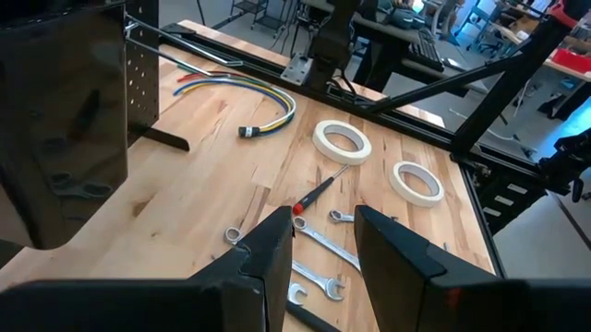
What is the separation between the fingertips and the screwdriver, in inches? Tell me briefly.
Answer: Distance from the fingertips to the screwdriver: 13.0 in.
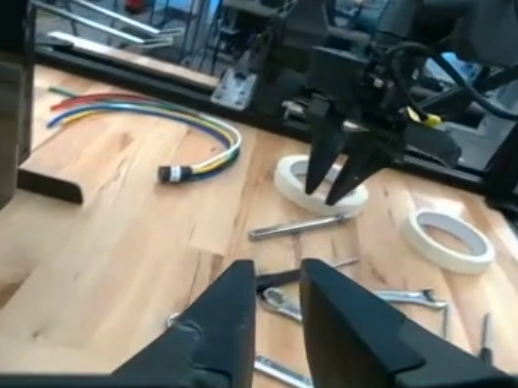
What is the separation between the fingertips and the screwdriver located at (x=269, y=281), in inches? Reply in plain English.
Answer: Distance from the fingertips to the screwdriver located at (x=269, y=281): 11.0 in.
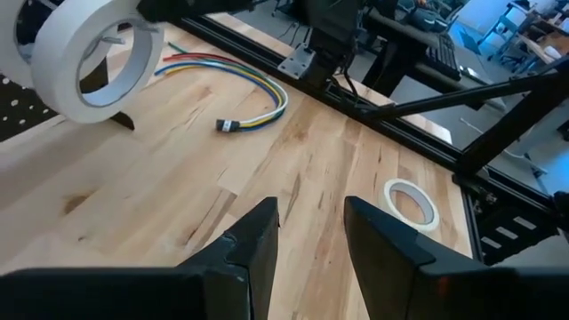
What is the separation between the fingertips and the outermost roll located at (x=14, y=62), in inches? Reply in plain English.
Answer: Distance from the fingertips to the outermost roll located at (x=14, y=62): 9.6 in.
